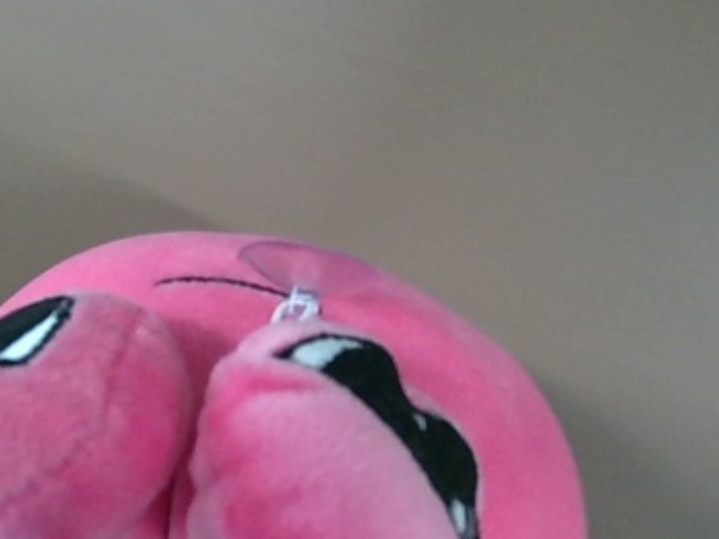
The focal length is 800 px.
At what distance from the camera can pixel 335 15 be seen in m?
0.32

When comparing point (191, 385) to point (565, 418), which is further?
point (565, 418)

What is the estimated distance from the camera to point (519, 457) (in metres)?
0.17

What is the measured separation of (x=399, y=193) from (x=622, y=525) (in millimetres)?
170

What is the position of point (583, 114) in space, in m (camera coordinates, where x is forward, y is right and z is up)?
(0.325, 0.085, 0.059)

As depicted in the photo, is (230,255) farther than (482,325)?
No

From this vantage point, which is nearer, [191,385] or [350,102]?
[191,385]

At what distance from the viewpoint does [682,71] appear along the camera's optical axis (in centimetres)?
32.3

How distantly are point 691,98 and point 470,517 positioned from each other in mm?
261

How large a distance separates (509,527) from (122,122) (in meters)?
0.24

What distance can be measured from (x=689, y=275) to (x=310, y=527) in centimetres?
27.4

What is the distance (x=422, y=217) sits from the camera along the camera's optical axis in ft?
1.08

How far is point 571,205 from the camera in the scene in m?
0.33

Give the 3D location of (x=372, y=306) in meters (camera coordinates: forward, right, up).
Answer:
(0.157, 0.002, -0.007)

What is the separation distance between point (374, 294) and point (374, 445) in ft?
0.19

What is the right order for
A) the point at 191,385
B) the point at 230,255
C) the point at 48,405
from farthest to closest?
1. the point at 230,255
2. the point at 191,385
3. the point at 48,405

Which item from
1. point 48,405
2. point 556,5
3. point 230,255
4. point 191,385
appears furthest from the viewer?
point 556,5

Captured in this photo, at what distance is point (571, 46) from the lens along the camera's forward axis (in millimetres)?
323

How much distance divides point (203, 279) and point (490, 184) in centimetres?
19.8

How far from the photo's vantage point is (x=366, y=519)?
3.85 inches

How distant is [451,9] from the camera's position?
0.32m

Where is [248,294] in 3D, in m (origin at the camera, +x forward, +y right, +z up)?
(0.146, -0.020, -0.005)

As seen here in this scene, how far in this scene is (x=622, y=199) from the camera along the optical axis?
0.33 meters
